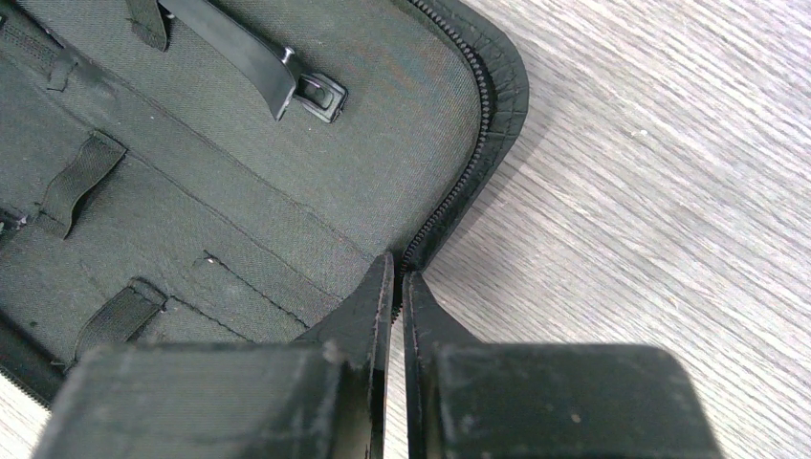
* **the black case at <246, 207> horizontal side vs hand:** Left
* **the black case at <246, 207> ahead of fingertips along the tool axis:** 2.4 cm
